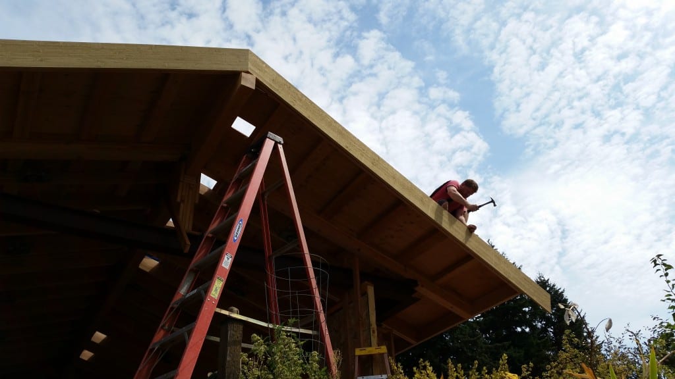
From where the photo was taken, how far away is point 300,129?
6723 mm

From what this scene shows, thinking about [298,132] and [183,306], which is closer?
[183,306]

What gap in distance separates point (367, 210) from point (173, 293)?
165 inches

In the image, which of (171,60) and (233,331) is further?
(171,60)

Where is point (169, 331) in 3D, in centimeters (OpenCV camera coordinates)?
(-129, 109, 469)

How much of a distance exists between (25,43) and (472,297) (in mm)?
6409

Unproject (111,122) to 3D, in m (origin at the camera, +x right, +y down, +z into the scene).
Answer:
(-2.25, -0.67, 6.10)

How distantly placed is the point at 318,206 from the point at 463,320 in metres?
3.01

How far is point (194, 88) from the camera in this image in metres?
6.09

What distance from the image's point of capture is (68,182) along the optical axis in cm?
676

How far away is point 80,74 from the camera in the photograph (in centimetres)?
542

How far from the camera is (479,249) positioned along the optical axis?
732 cm

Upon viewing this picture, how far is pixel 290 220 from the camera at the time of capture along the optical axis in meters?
8.18

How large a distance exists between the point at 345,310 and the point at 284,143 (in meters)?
2.47

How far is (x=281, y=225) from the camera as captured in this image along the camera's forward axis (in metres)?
8.24

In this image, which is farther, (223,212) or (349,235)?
(349,235)

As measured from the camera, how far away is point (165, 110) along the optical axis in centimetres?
619

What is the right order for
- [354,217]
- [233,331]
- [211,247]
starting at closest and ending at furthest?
1. [233,331]
2. [211,247]
3. [354,217]

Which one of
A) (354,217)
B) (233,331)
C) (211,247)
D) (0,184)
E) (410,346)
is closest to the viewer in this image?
(233,331)

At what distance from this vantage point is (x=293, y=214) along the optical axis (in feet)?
18.4

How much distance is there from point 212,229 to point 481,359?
50.7 feet

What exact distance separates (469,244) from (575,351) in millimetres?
1694

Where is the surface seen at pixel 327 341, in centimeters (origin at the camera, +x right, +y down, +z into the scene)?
(-8, 124, 497)
